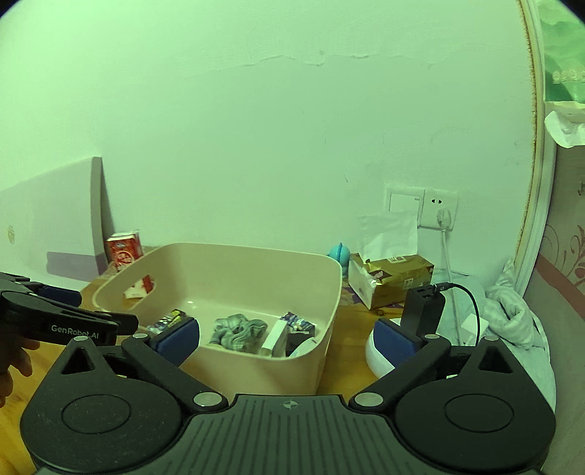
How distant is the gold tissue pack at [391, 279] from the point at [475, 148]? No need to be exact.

38 centimetres.

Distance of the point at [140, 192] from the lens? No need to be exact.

66 centimetres.

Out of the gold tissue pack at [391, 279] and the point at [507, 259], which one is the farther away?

The point at [507, 259].

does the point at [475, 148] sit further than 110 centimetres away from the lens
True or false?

False.

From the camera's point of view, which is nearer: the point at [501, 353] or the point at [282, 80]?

The point at [501, 353].

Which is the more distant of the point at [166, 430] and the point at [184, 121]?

The point at [184, 121].

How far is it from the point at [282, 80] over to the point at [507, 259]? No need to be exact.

71 centimetres.

